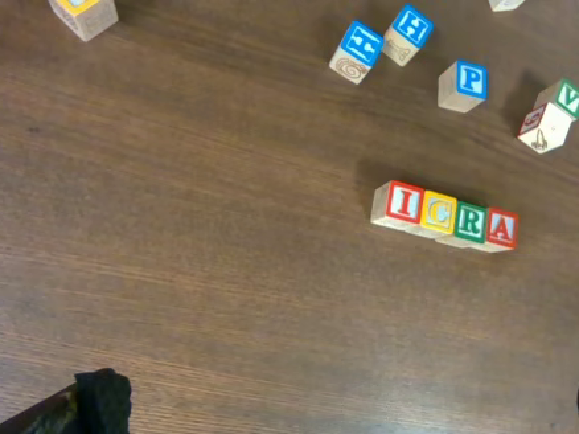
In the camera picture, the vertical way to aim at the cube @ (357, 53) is up.
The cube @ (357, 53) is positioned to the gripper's right.
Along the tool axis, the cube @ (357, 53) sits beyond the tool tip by two hundred ninety-four millimetres.
